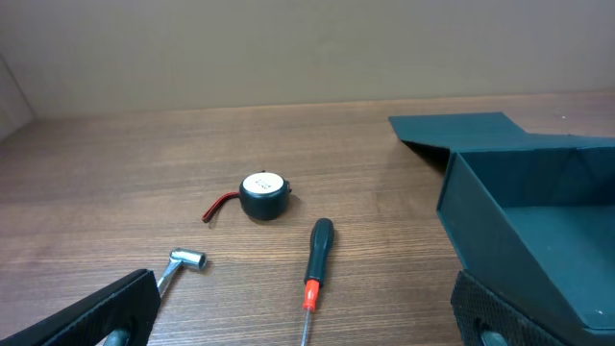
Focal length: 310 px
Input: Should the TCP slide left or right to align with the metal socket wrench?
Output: left
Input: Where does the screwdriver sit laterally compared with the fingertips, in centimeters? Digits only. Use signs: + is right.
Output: +1.1
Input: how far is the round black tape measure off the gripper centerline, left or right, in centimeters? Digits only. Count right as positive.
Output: -4.6
